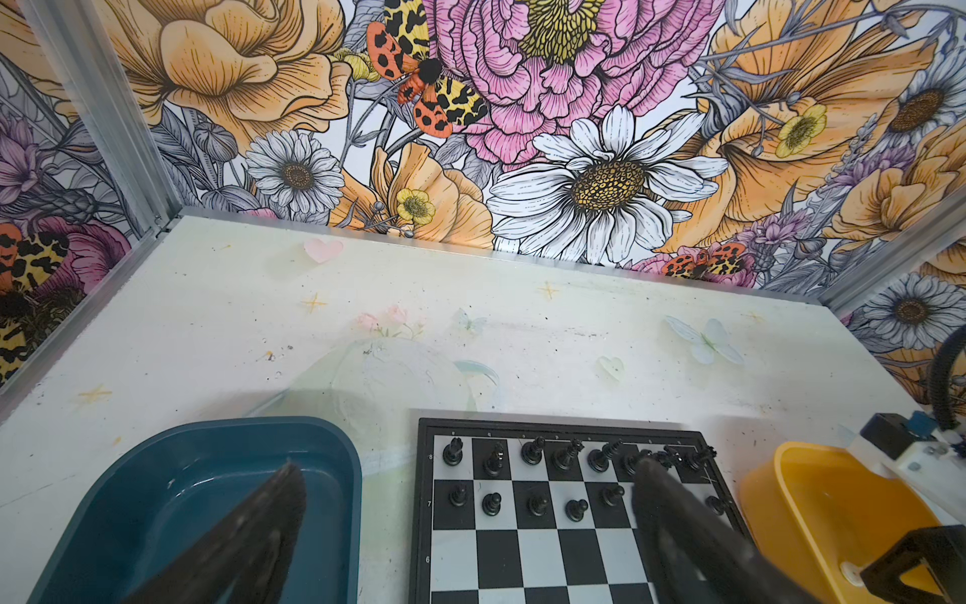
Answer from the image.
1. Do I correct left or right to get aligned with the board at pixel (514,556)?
right
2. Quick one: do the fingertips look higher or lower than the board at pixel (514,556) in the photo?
higher
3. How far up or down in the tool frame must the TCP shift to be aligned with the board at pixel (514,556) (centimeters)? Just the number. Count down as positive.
21.3
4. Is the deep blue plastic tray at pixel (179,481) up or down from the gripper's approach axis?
down
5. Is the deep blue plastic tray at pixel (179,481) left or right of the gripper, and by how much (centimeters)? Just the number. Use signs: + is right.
-22.2
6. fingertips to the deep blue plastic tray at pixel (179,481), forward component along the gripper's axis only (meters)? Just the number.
0.114
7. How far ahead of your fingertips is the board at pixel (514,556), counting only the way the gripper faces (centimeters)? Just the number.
9.2
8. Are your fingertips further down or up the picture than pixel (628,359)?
down
